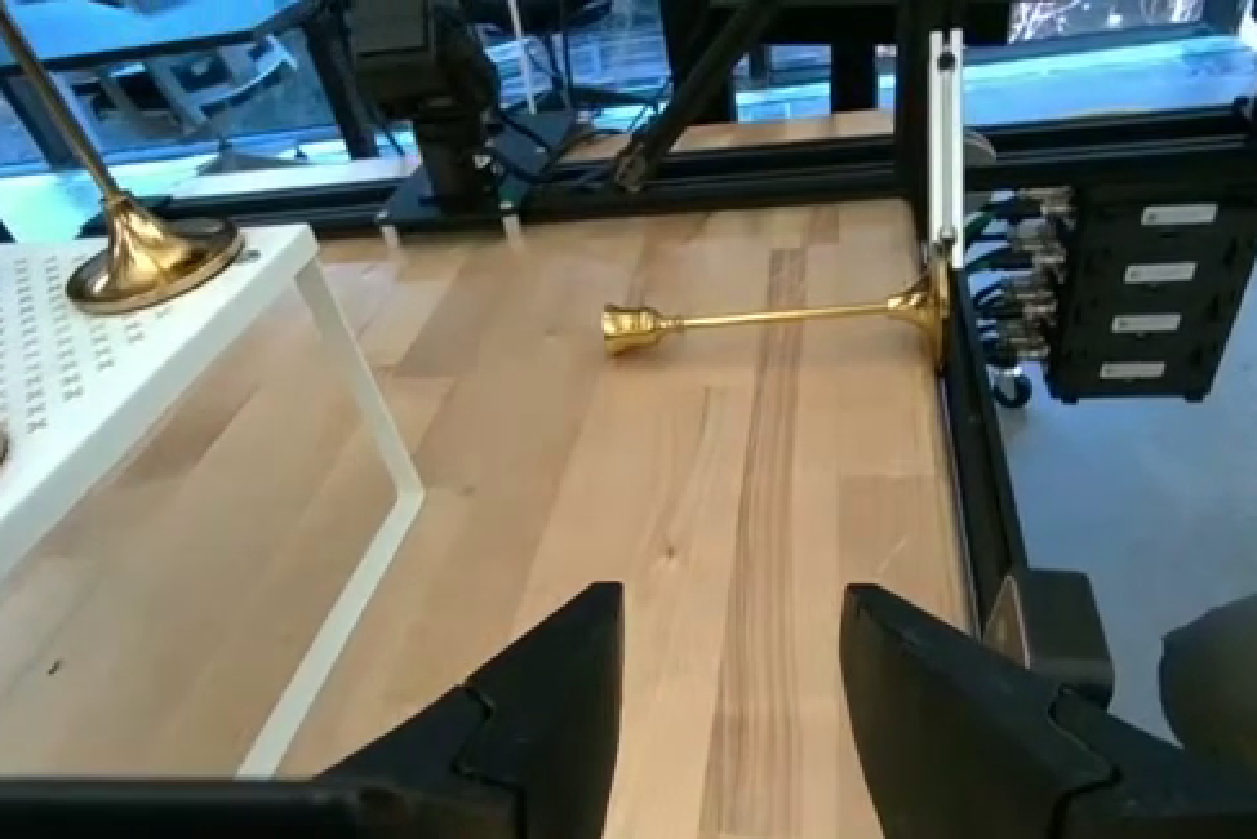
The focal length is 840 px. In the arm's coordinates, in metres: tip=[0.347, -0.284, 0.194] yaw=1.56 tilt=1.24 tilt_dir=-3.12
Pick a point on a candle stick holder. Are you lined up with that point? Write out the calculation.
Candle stick holder: pixel (161, 259)
Where the gripper would land if lowered straight down: below the image
Gap right in the image ≈ -0.198 m
Gap up in the image ≈ 0.220 m
Image right, in the arm's axes = (cos(yaw), sin(yaw)) = (cos(1.56), sin(1.56)) = (0.011, 1.000)
Image up, in the arm's axes = (-sin(yaw), cos(yaw)) = (-1.000, 0.011)
Move = gap right * image right + gap up * image up = -0.198 * (0.011, 1.000) + 0.220 * (-1.000, 0.011) = (-0.222, -0.196) m
Goal = tip + move = (0.347, -0.284) + (-0.222, -0.196) = (0.125, -0.480) m
Distance to move = sqrt((-0.222)^2 + (-0.196)^2) = 0.296 m
Lined up (within 0.02 m)? 0.296 >= 0.02, so no
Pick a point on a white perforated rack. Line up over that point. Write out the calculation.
White perforated rack: pixel (73, 375)
Where the gripper would land if lowered straight down: below the image
Gap right in the image ≈ -0.209 m
Gap up in the image ≈ 0.163 m
Image right, in the arm's axes = (cos(yaw), sin(yaw)) = (cos(1.56), sin(1.56)) = (0.011, 1.000)
Image up, in the arm's axes = (-sin(yaw), cos(yaw)) = (-1.000, 0.011)
Move = gap right * image right + gap up * image up = -0.209 * (0.011, 1.000) + 0.163 * (-1.000, 0.011) = (-0.165, -0.207) m
Goal = tip + move = (0.347, -0.284) + (-0.165, -0.207) = (0.182, -0.491) m
Distance to move = sqrt((-0.165)^2 + (-0.207)^2) = 0.265 m
Lined up to begin with (within 0.02 m)? 0.265 >= 0.02, so no
